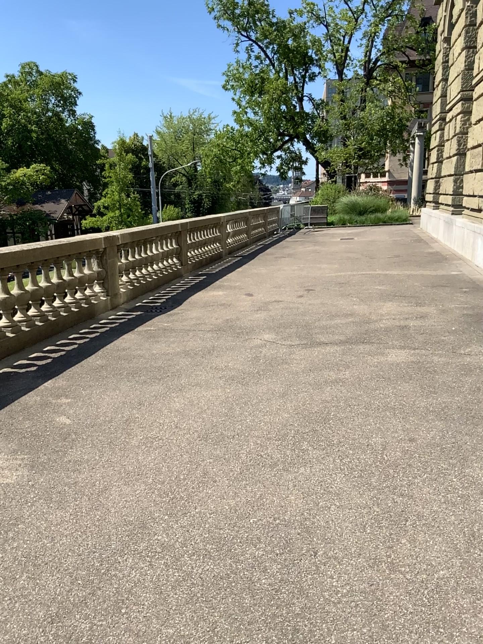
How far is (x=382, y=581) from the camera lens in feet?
6.81

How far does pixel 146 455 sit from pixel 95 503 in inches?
20.4

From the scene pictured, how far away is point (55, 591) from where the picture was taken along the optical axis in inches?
82.8

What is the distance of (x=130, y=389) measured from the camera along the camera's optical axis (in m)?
4.31

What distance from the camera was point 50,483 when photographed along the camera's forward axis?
9.62 ft

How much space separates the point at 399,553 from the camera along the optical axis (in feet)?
7.29

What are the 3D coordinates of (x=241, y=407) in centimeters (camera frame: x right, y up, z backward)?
(1, -66, -383)

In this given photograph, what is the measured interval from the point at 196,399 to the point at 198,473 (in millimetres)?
1089

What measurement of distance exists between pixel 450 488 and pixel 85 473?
1950 mm

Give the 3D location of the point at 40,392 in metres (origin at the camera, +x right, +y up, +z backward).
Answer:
(-1.67, -0.65, -4.46)

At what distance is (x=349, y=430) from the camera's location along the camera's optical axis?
3.40 m

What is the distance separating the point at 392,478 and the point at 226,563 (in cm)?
105

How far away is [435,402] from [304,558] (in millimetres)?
1925

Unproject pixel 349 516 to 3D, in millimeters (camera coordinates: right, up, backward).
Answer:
(508, -933, -2488)

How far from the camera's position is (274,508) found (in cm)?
258

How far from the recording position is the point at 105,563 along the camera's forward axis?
7.38ft

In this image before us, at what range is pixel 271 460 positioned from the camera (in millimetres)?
3053
